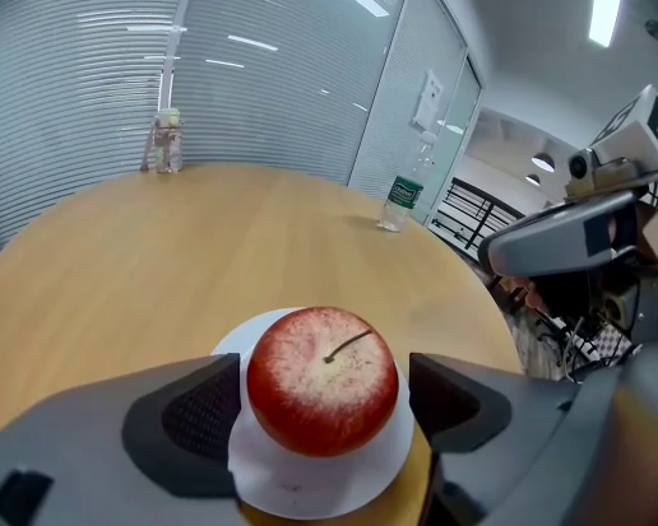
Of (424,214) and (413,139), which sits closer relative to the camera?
(413,139)

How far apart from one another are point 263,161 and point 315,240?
74.4 centimetres

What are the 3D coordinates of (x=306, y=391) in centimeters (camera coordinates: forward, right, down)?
(7.7, -1.0, 5.9)

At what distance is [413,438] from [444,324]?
0.145 metres

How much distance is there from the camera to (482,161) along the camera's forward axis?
10.623 feet

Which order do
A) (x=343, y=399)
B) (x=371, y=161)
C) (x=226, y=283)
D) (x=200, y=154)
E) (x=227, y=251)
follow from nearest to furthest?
(x=343, y=399) → (x=226, y=283) → (x=227, y=251) → (x=200, y=154) → (x=371, y=161)

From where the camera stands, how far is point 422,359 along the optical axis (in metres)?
0.095

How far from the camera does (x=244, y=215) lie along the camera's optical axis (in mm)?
305

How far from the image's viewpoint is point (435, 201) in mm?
2674

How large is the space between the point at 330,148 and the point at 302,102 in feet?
1.018

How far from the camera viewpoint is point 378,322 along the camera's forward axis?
189 millimetres

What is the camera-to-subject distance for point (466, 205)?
9.757 feet

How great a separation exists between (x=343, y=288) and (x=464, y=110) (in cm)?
302.0

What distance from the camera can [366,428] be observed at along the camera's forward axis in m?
0.073

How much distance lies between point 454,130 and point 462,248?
1.756 meters

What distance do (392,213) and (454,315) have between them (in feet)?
0.852

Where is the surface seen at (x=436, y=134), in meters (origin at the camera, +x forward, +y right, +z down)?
(1.649, 1.122, -1.352)

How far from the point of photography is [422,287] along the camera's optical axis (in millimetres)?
265

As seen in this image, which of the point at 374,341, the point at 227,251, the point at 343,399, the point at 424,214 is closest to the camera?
the point at 343,399

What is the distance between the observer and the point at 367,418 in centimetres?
7.4

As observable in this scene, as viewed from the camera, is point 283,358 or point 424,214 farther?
point 424,214

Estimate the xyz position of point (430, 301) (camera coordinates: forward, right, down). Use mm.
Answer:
(241, 138, 52)

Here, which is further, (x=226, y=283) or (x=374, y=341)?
(x=226, y=283)
